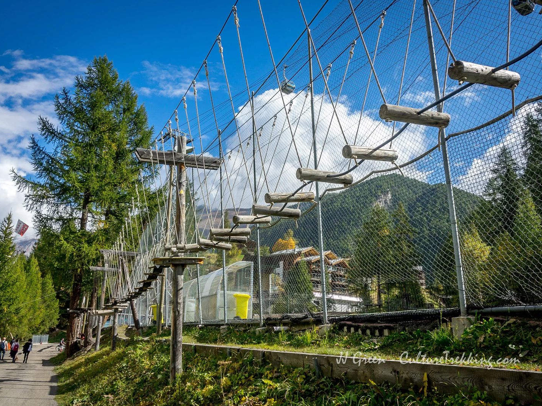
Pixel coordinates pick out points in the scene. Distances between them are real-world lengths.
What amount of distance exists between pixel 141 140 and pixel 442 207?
856 inches

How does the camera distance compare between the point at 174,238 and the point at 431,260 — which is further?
the point at 174,238

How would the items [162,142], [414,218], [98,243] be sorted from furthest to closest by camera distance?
[98,243] > [162,142] > [414,218]

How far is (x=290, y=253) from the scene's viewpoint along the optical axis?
8.22 meters

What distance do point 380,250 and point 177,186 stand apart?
5.62m

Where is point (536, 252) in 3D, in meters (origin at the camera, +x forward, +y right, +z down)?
(4.27, 2.64, 0.50)

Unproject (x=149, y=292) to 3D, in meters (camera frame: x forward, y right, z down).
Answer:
(20.45, -5.87, 4.29)

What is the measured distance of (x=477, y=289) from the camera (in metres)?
4.76

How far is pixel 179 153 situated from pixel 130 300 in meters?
6.86

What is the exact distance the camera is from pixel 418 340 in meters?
4.94

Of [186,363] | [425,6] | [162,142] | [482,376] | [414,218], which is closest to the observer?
[482,376]

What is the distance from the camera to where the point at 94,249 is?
20.0m

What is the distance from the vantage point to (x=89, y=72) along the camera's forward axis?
78.0 feet

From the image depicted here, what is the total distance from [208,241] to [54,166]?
17175 millimetres

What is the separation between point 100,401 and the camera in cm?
876

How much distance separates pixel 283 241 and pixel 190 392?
3364 millimetres

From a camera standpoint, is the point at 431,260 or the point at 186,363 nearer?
the point at 431,260

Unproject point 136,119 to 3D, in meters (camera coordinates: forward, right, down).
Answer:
(25.05, -7.94, -4.94)

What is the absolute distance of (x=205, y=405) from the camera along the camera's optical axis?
18.9 feet

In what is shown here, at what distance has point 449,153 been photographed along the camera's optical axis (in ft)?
16.5

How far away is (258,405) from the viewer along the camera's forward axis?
4729 mm

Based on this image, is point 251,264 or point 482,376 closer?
point 482,376

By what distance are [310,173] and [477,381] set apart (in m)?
2.83
